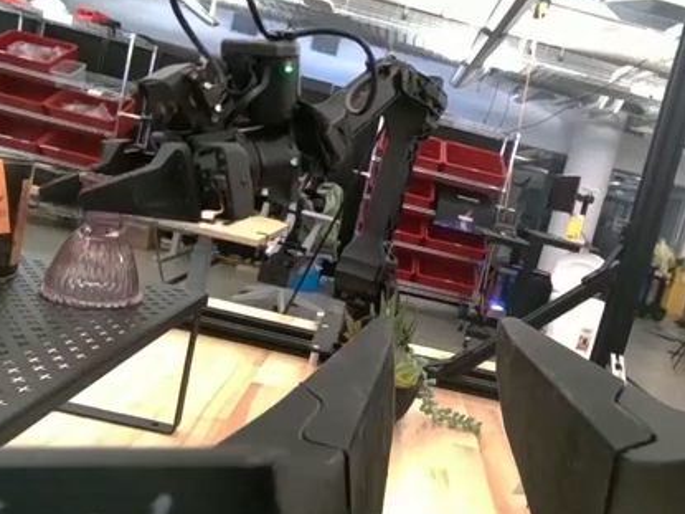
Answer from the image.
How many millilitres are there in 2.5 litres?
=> There are 2,500 millilitres in 2.5 litres.
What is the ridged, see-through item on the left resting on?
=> A black perforated stand
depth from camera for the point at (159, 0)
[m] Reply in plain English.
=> The z-distance from the camera to the point at (159, 0) is 4.72 m.
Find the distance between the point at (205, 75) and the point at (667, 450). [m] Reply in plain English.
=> Measured point to point, the point at (205, 75) and the point at (667, 450) are 0.45 m apart.
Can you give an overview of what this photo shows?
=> A black robot arm reaches over a wooden work surface in what looks like a lab or workshop, with a ridged, clear glass-like item on a raised black stand at the left. A trailing green plant is visible between two dark gripper fingers in the foreground. Shelves of red bins stand in the background.
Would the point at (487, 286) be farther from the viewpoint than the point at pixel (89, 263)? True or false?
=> true
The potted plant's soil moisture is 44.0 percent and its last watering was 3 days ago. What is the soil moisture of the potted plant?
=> The potted plant's soil moisture is 44.0 percent.
